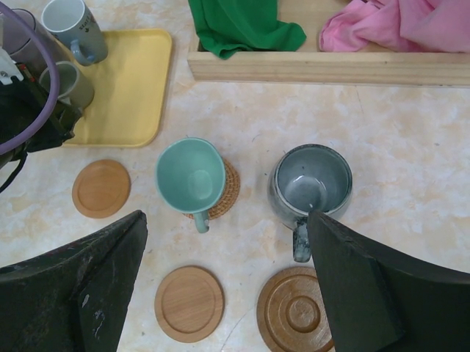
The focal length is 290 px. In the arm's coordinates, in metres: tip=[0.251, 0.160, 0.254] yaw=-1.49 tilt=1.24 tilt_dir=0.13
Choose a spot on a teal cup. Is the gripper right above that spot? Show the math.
Teal cup: at (189, 172)
Going straight down, the gripper lands at: (256, 259)
Gap right in the picture ≈ -0.087 m
Gap up in the picture ≈ 0.115 m
Picture right, in the arm's axes = (cos(yaw), sin(yaw)) = (cos(-1.49), sin(-1.49)) = (0.081, -0.997)
Picture up, in the arm's axes = (-sin(yaw), cos(yaw)) = (0.997, 0.081)
Move = gap right · picture right + gap up · picture up = -0.087 · (0.081, -0.997) + 0.115 · (0.997, 0.081) = (0.108, 0.096) m
Goal = tip + move = (0.251, 0.160) + (0.108, 0.096) = (0.359, 0.256) m
Length of the move = √(0.108² + 0.096²) = 0.144 m
Lined up (within 0.02 m)? 0.144 ≥ 0.02, so no
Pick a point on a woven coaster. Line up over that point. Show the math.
Woven coaster: at (229, 197)
Going straight down, the gripper lands at: (256, 259)
Gap right in the picture ≈ -0.033 m
Gap up in the picture ≈ 0.082 m
Picture right, in the arm's axes = (cos(yaw), sin(yaw)) = (cos(-1.49), sin(-1.49)) = (0.081, -0.997)
Picture up, in the arm's axes = (-sin(yaw), cos(yaw)) = (0.997, 0.081)
Move = gap right · picture right + gap up · picture up = -0.033 · (0.081, -0.997) + 0.082 · (0.997, 0.081) = (0.079, 0.040) m
Goal = tip + move = (0.251, 0.160) + (0.079, 0.040) = (0.330, 0.200) m
Length of the move = √(0.079² + 0.040²) = 0.089 m
Lined up before moving (within 0.02 m)? 0.089 ≥ 0.02, so no
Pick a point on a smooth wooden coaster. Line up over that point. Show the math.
Smooth wooden coaster: at (189, 303)
Going straight down, the gripper lands at: (256, 259)
Gap right in the picture ≈ -0.085 m
Gap up in the picture ≈ -0.053 m
Picture right, in the arm's axes = (cos(yaw), sin(yaw)) = (cos(-1.49), sin(-1.49)) = (0.081, -0.997)
Picture up, in the arm's axes = (-sin(yaw), cos(yaw)) = (0.997, 0.081)
Move = gap right · picture right + gap up · picture up = -0.085 · (0.081, -0.997) + (-0.053) · (0.997, 0.081) = (-0.060, 0.080) m
Goal = tip + move = (0.251, 0.160) + (-0.060, 0.080) = (0.191, 0.240) m
Length of the move = √((-0.060)² + 0.080²) = 0.100 m
Lined up before moving (within 0.02 m)? 0.100 ≥ 0.02, so no
